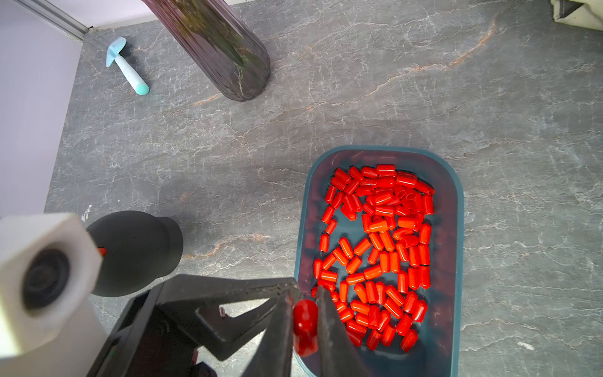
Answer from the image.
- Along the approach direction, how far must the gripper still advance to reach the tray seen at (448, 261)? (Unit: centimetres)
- 10.3 cm.
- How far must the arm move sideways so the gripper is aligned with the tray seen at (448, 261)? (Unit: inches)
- 5.9 in right.
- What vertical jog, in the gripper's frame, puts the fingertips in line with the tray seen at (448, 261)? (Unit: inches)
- 3.1 in down.
